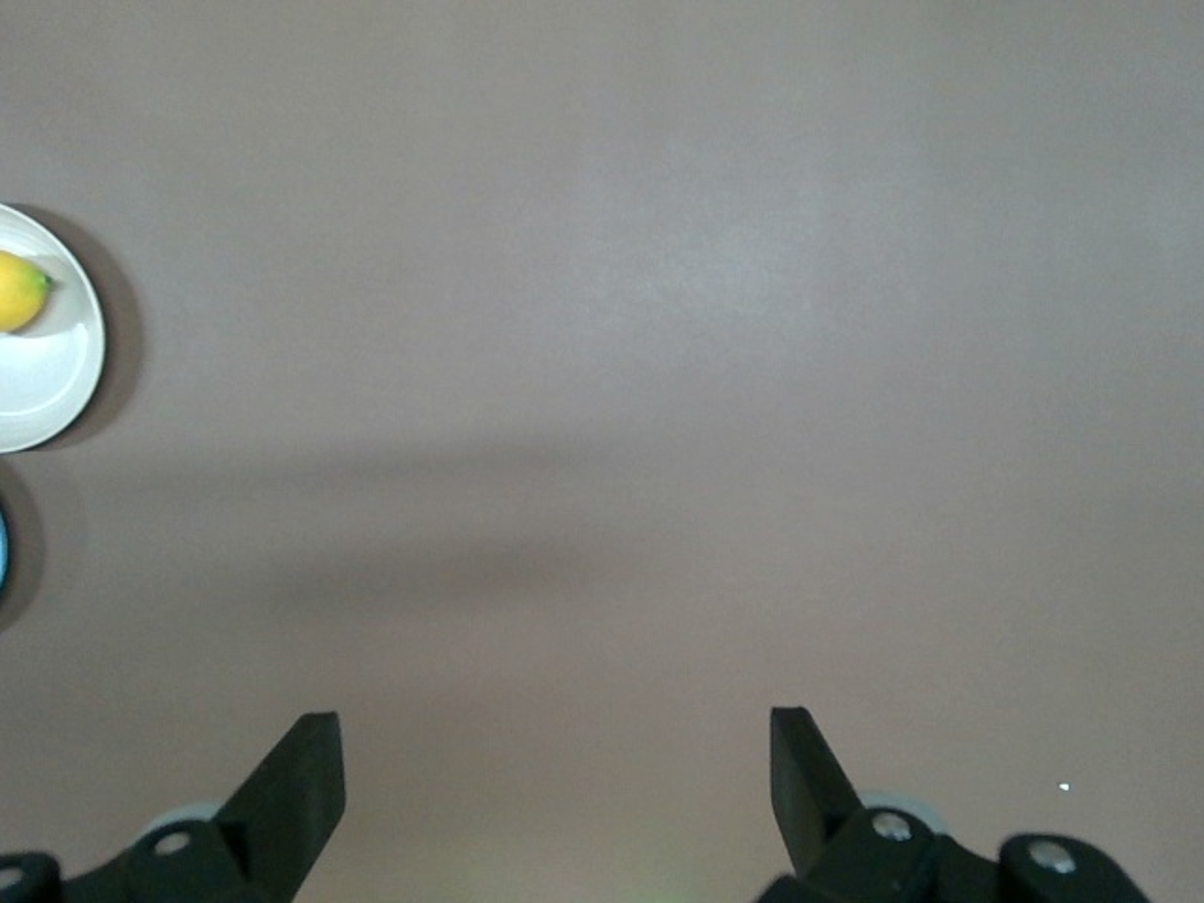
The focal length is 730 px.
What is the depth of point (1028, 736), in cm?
65.6
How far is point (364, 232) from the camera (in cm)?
57.1
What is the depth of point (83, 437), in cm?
59.5
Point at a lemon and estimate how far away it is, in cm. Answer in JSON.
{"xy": [15, 290], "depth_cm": 53.8}
